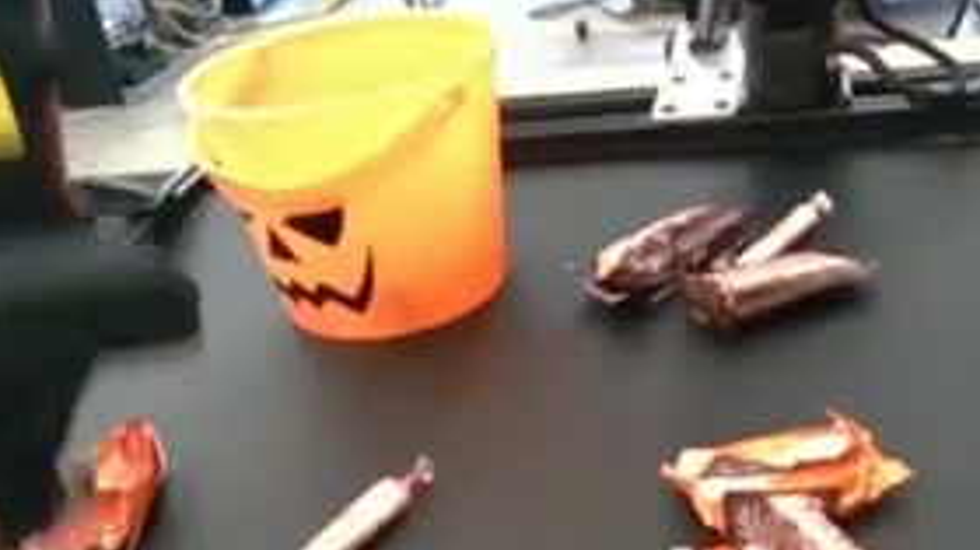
The orange bucket seen at (341, 110) remains still. In the picture, must the orange packet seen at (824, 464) travel down or up to get to it? Answer: up
If the orange packet were picked up and set down at the orange bucket seen at (341, 110), which way would it have moved across the image: left or right? Answer: left
Does the orange bucket seen at (341, 110) span more than 30 cm in width? Answer: No.
